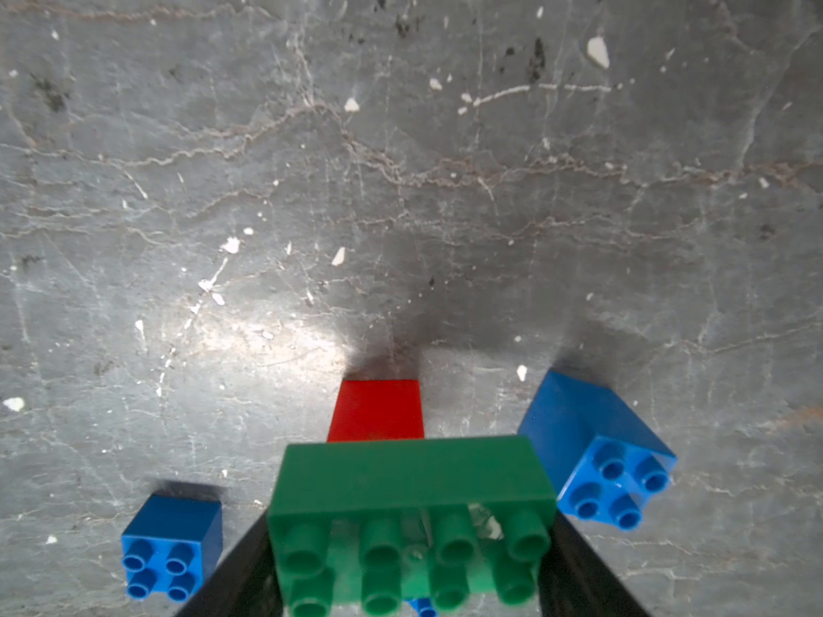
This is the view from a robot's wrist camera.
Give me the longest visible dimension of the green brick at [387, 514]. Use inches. around 2.3in
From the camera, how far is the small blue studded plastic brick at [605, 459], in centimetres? around 11.3cm
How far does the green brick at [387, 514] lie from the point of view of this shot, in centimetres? around 7.2cm
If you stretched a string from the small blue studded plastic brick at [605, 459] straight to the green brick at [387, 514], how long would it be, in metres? around 0.078m
